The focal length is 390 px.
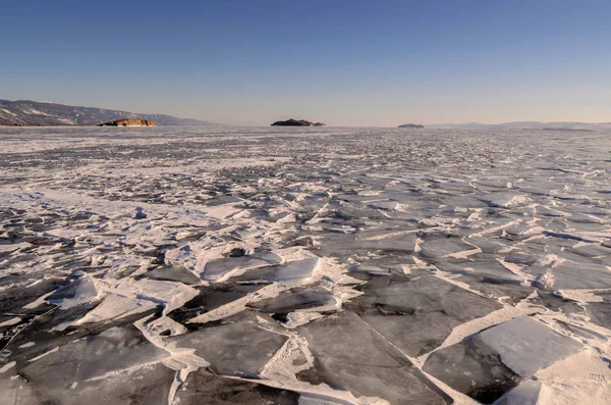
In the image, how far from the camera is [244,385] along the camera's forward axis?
1.29 m

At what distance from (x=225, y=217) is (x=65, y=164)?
18.5 feet

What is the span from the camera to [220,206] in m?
4.01

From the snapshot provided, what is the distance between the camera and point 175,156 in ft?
30.9

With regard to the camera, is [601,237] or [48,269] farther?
[601,237]

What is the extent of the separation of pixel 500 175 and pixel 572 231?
330cm

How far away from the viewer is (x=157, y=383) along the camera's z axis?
1300mm

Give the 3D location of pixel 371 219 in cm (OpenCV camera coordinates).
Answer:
(60, 16, 351)

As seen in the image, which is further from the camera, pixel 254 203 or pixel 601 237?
pixel 254 203

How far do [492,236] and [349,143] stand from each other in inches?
502

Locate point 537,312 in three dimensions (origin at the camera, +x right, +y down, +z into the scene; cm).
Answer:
(106, 51, 177)

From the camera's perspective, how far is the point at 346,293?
201 centimetres

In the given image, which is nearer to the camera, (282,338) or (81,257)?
(282,338)

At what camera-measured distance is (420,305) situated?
188 cm

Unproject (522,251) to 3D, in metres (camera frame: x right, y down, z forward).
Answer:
(1.47, 0.33, 2.62)

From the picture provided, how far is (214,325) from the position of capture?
5.52 ft

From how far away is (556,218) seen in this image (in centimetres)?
345

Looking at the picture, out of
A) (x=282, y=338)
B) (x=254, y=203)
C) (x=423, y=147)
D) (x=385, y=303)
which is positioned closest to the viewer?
(x=282, y=338)

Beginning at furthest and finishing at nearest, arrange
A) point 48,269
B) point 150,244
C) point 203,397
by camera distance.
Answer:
1. point 150,244
2. point 48,269
3. point 203,397

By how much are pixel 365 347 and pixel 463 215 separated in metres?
2.47

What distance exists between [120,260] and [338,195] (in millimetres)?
2736

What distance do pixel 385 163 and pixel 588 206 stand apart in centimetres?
437

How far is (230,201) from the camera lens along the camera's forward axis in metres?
4.27
